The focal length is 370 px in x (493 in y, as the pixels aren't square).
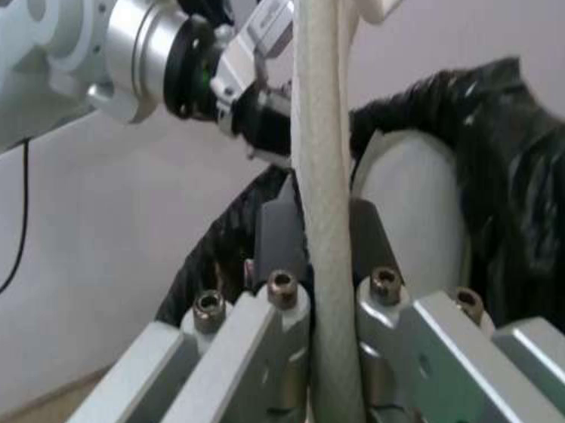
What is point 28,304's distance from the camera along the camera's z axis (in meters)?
0.742

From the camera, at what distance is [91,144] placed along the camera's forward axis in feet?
2.231

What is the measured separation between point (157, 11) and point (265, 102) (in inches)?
4.17

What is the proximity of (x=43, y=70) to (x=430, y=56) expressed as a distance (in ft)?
2.243

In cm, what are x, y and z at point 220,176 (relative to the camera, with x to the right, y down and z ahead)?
(-12.5, -5.4, 74.0)

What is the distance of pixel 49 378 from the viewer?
786 millimetres

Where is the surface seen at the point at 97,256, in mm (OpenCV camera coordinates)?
(-373, 69, 741)

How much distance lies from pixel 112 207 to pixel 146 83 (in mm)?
472

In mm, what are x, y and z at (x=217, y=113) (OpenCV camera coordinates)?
(-55, -62, 308)

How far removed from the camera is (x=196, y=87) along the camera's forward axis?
0.304m

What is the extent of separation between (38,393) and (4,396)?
7.2 cm

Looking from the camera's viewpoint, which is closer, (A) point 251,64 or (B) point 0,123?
(A) point 251,64

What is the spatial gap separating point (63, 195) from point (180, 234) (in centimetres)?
22.6

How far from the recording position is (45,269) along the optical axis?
729mm

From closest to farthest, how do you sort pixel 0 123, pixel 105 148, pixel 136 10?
pixel 136 10
pixel 0 123
pixel 105 148

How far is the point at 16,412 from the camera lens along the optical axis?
77.5 cm

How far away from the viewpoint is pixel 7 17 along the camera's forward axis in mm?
321

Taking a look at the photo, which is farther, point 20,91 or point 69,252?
point 69,252

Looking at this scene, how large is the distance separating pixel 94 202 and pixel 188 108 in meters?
0.490

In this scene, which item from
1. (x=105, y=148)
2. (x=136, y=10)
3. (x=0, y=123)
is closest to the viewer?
(x=136, y=10)

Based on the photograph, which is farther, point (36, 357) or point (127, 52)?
point (36, 357)

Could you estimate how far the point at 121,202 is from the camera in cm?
72.0

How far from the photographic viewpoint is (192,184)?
736 millimetres
